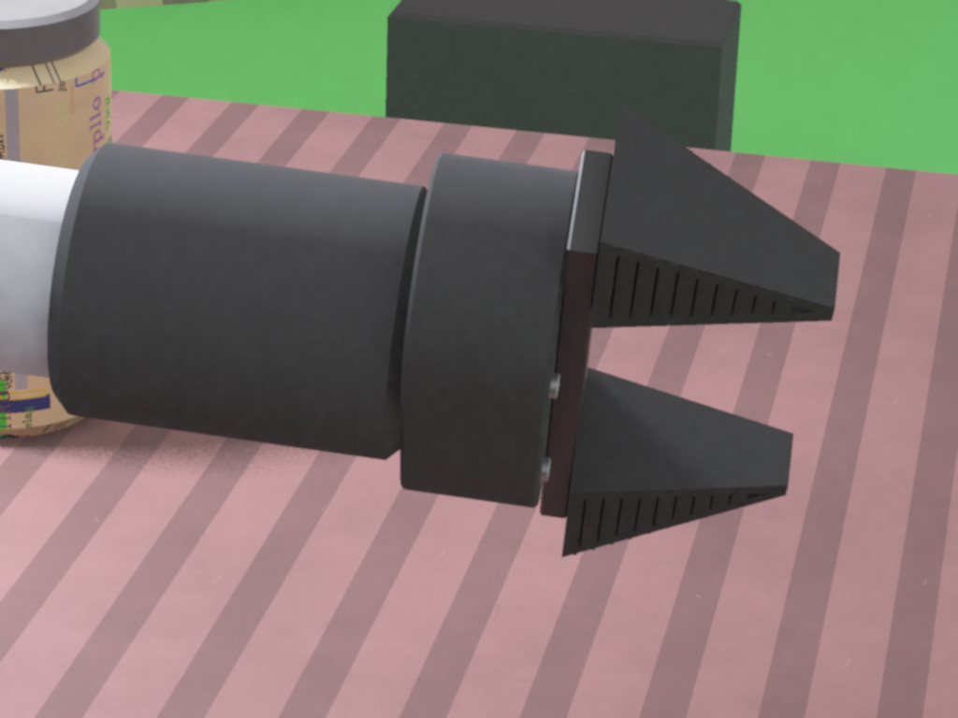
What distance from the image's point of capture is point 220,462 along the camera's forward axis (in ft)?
2.987

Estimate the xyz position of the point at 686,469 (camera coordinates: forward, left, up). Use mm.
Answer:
(600, -43, -23)

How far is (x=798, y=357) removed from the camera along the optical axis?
3.292 ft

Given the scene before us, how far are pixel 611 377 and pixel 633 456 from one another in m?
0.020

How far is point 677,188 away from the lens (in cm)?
52.8

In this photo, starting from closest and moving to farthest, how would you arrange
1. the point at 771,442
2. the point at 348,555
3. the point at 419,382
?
1. the point at 419,382
2. the point at 771,442
3. the point at 348,555

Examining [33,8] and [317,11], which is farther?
[317,11]

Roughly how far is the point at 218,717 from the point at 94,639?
0.055 m

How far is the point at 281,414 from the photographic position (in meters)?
0.560

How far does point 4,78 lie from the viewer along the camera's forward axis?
2.853 feet

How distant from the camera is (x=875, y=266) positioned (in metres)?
1.085

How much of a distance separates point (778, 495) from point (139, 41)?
12.224 feet

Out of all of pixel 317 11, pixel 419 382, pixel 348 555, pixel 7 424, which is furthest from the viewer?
pixel 317 11

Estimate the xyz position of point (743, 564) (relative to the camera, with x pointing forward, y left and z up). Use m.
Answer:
(0.858, -0.079, -0.062)

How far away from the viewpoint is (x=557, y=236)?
54.0cm

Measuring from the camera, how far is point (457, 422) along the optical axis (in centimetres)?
55.6

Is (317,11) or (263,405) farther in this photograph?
(317,11)

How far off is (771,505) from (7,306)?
386mm

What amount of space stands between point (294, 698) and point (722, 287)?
286mm

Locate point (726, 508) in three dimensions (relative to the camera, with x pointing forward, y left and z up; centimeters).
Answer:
(60.5, -5.2, -3.2)

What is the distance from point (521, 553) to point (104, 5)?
363.0cm

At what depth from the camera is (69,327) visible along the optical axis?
55.4 centimetres

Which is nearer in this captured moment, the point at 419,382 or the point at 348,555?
the point at 419,382
